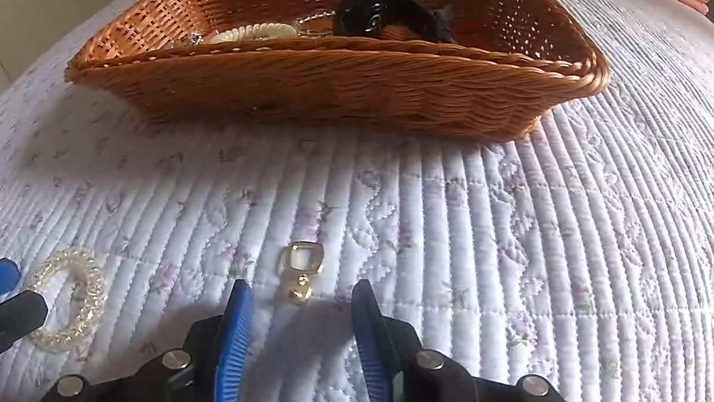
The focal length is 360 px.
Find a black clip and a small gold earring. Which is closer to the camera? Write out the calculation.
Black clip: pixel (373, 8), depth ~ 17.4 cm
Small gold earring: pixel (300, 273), depth ~ 13.7 cm
Comparison: 13.7 < 17.4
Closer: small gold earring
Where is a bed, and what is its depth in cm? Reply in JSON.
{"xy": [354, 186], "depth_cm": 16.1}
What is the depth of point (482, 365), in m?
0.10
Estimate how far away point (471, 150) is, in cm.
16.8
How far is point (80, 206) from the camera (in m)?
0.18
